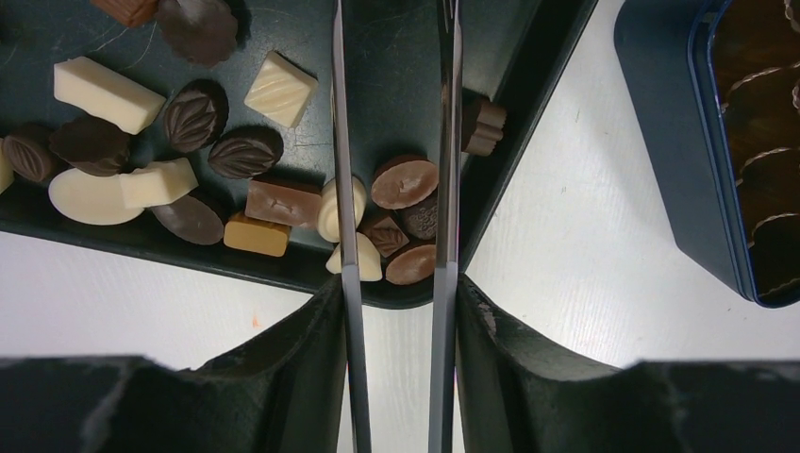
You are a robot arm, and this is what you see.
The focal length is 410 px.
**What width must the gripper clear to close on the chocolate at (195, 115)?**
approx. 3.1 centimetres

**What is the distance between the camera and the tray at (521, 32)?**
approx. 19.5 centimetres

